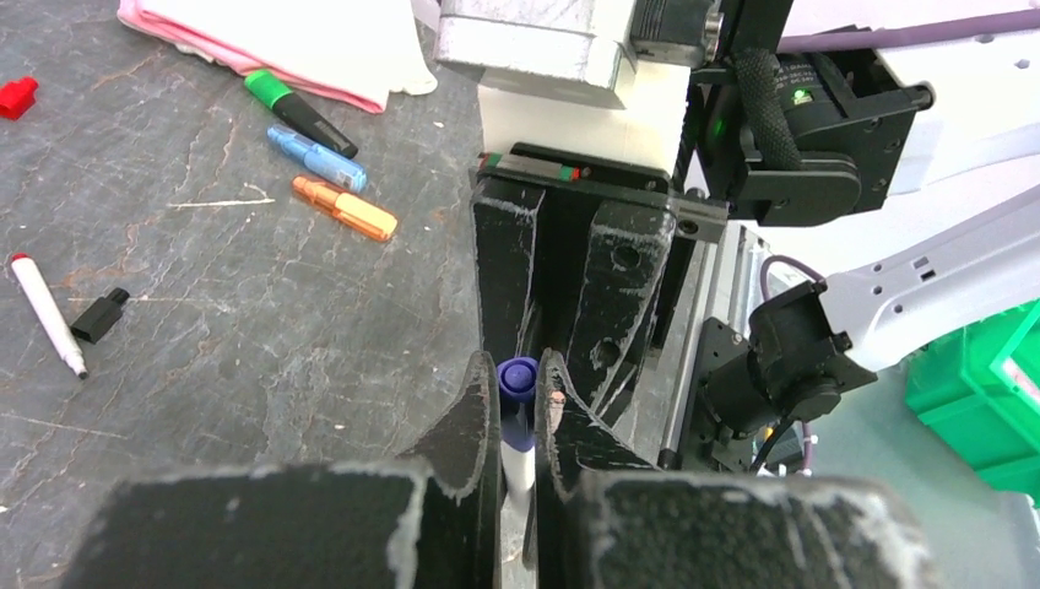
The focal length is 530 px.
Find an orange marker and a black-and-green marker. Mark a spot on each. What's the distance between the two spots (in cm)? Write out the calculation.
Orange marker: at (346, 209), depth ≈ 41.6 cm
Black-and-green marker: at (298, 111), depth ≈ 44.5 cm
Offset across the image ≈ 10.1 cm
Depth offset = 44.5 - 41.6 = 2.9 cm
Distance = √(offset across the image² + depth offset²) = √(10.1² + 2.9²) = 10.5 cm
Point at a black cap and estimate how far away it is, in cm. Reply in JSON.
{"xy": [98, 315], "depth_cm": 29.9}
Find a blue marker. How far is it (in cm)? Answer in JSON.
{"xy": [315, 157], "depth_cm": 42.2}
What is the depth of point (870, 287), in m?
0.36
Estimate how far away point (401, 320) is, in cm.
39.9
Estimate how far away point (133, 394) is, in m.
0.29
